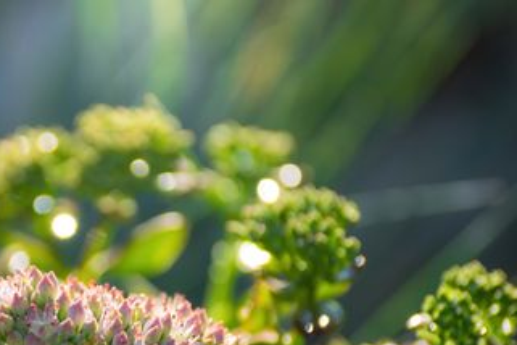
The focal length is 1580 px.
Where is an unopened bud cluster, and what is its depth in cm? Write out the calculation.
Pixel: (471, 311)
Edges: (417, 324), (516, 302)
Size in pixels = sqrt((516 - 417)^2 + (324 - 302)^2) = 101 px
True size ≈ 2.5 cm
Depth = focal length * true size / size in pixels = 1580 * 2.5 / 101 = 39.1 cm
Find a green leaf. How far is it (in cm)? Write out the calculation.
Pixel: (153, 245)
Edges: (113, 273), (186, 221)
Size in pixels = sqrt((186 - 113)^2 + (273 - 221)^2) = 90 px
True size ≈ 2.8 cm
Depth = focal length * true size / size in pixels = 1580 * 2.8 / 90 = 49.2 cm
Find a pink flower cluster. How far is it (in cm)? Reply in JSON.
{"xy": [108, 329], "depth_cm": 34.4}
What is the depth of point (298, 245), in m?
0.403
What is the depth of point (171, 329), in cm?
35.1
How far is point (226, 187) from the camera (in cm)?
49.3
